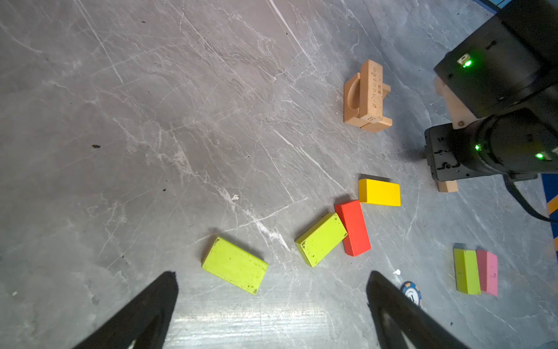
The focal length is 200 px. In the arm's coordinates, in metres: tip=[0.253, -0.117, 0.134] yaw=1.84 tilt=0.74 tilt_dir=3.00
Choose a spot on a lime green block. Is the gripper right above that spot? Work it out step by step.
Lime green block: pixel (227, 262)
Where the gripper would land: (233, 248)
Error right in the picture ≈ -0.004 m
Error up in the picture ≈ -0.012 m
Picture right, in the arm's axes = (cos(yaw), sin(yaw)) = (cos(1.84), sin(1.84)) = (-0.266, 0.964)
Picture up, in the arm's axes = (-sin(yaw), cos(yaw)) = (-0.964, -0.266)
Move = error right × picture right + error up × picture up = -0.004 × (-0.266, 0.964) + (-0.012) × (-0.964, -0.266) = (0.013, -0.001) m
Goal = tip + move = (0.253, -0.117) + (0.013, -0.001) = (0.266, -0.118) m
Distance to move = √(0.013² + (-0.001)²) = 0.013 m
Lined up (within 0.02 m)? 0.013 < 0.02, so yes
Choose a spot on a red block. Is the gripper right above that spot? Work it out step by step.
Red block: pixel (349, 210)
Where the gripper would land: (233, 248)
Error right in the picture ≈ 0.144 m
Error up in the picture ≈ 0.034 m
Picture right, in the arm's axes = (cos(yaw), sin(yaw)) = (cos(1.84), sin(1.84)) = (-0.266, 0.964)
Picture up, in the arm's axes = (-sin(yaw), cos(yaw)) = (-0.964, -0.266)
Move = error right × picture right + error up × picture up = 0.144 × (-0.266, 0.964) + 0.034 × (-0.964, -0.266) = (-0.071, 0.130) m
Goal = tip + move = (0.253, -0.117) + (-0.071, 0.130) = (0.182, 0.013) m
Distance to move = √((-0.071)² + 0.130²) = 0.148 m
Lined up (within 0.02 m)? 0.148 ≥ 0.02, so no
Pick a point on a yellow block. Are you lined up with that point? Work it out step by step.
Yellow block: pixel (376, 192)
Where the gripper would land: (233, 248)
Error right in the picture ≈ 0.191 m
Error up in the picture ≈ 0.056 m
Picture right, in the arm's axes = (cos(yaw), sin(yaw)) = (cos(1.84), sin(1.84)) = (-0.266, 0.964)
Picture up, in the arm's axes = (-sin(yaw), cos(yaw)) = (-0.964, -0.266)
Move = error right × picture right + error up × picture up = 0.191 × (-0.266, 0.964) + 0.056 × (-0.964, -0.266) = (-0.105, 0.169) m
Goal = tip + move = (0.253, -0.117) + (-0.105, 0.169) = (0.148, 0.052) m
Distance to move = √((-0.105)² + 0.169²) = 0.199 m
Lined up (within 0.02 m)? 0.199 ≥ 0.02, so no
